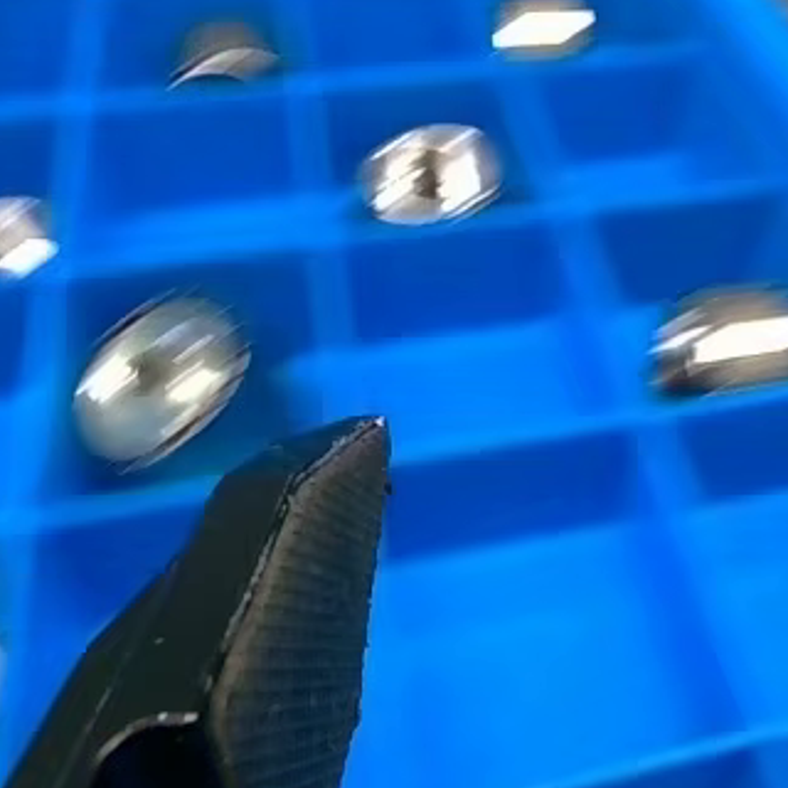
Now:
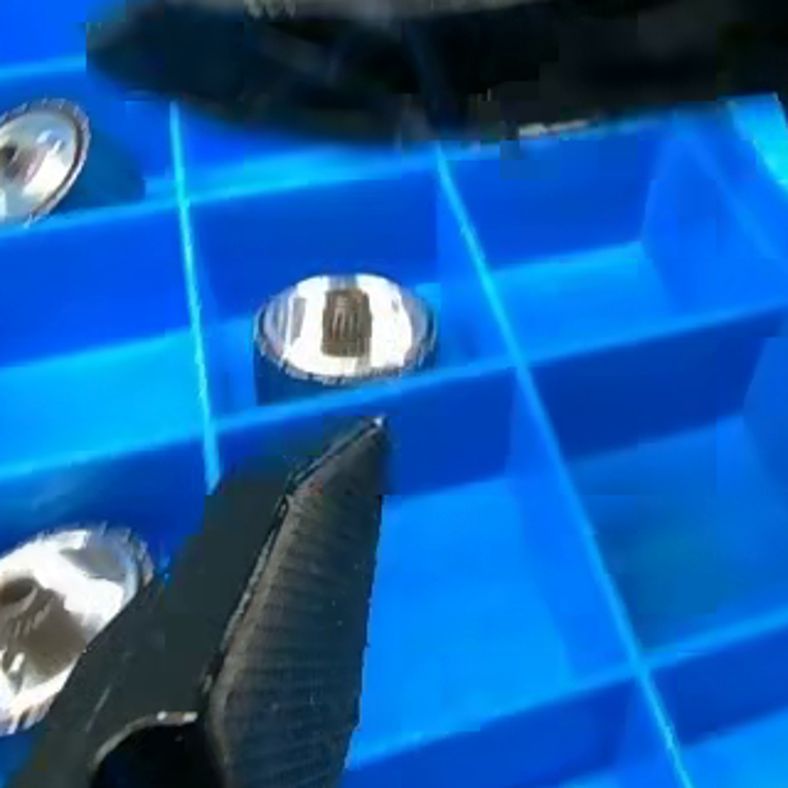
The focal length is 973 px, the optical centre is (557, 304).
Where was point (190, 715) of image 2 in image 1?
on the gripper
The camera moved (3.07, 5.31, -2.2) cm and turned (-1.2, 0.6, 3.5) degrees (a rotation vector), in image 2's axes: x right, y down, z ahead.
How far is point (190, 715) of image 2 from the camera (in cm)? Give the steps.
In image 1: it moves with the camera, so can't triangulate
Estimated depth ≈ 6.0 cm
